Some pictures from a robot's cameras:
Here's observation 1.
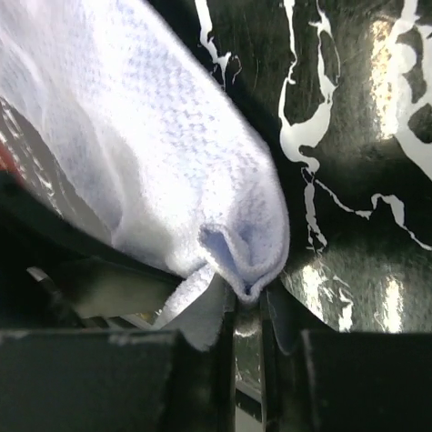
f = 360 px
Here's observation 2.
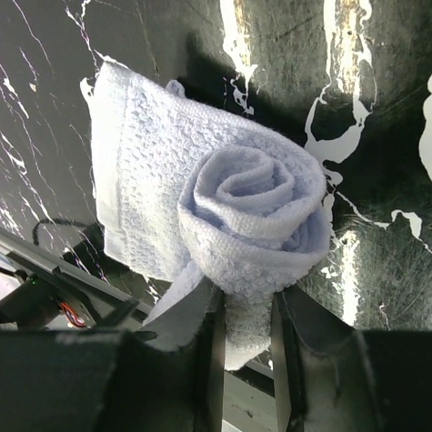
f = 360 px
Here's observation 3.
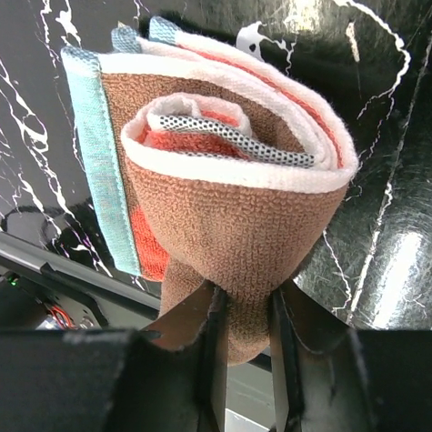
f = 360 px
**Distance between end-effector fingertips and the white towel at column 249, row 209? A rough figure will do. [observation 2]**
5 cm from the fingertips.

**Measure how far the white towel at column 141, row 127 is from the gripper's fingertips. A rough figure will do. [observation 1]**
That's about 8 cm.

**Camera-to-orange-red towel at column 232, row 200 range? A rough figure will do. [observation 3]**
Around 9 cm.

